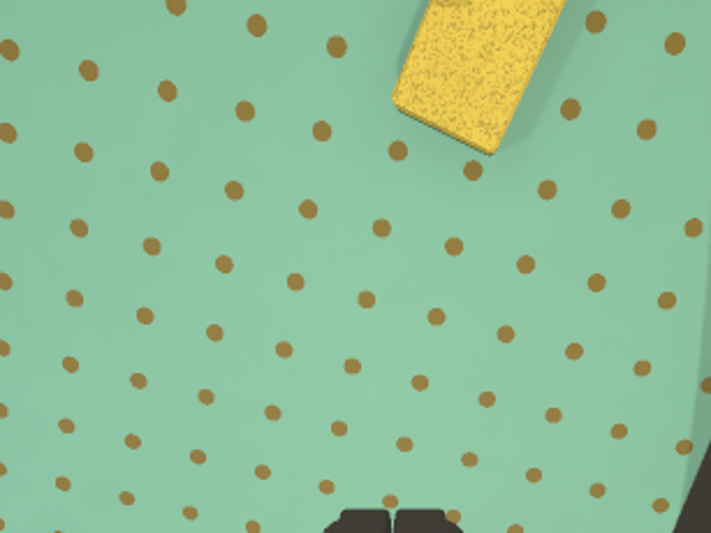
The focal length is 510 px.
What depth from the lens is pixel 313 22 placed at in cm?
28.2

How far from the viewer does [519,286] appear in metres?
0.274

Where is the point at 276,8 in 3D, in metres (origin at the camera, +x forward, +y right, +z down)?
(0.285, -0.035, -0.125)

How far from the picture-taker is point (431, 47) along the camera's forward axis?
0.809 feet

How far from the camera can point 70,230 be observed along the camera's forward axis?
0.322 meters

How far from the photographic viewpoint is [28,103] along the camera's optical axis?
0.317 metres

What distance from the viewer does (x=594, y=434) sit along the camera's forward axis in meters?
0.273

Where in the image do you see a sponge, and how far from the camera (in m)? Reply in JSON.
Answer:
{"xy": [482, 31], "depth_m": 0.241}

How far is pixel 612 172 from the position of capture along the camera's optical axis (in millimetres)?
258

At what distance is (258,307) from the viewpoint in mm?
305
